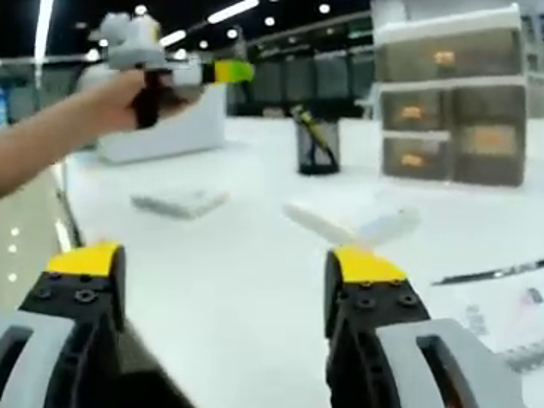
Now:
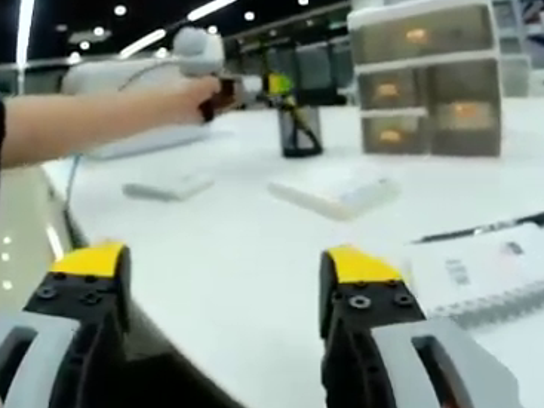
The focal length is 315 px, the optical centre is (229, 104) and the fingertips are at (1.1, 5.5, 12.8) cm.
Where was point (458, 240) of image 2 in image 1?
[479, 283]
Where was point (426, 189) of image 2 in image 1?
[446, 221]
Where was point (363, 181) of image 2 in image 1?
[382, 210]
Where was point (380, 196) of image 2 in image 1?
[398, 227]
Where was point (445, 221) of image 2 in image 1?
[466, 261]
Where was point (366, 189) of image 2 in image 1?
[385, 219]
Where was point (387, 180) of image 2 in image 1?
[406, 209]
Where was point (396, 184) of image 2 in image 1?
[415, 213]
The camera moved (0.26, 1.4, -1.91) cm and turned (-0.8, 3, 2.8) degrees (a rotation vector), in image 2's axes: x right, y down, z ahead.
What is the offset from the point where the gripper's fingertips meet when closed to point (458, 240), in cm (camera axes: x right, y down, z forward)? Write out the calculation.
Same point in image 1: (479, 283)
Lens distortion: too large to triangulate
Depth ≈ 16.8 cm
Right of the camera ≈ 16.7 cm
Down from the camera ≈ 9.9 cm
Offset = (right, down, depth) − fingertips = (16.7, 9.9, 16.8) − (1.1, 5.5, 12.8) = (15.6, 4.4, 4.0) cm
Is that point where the fingertips would close? no
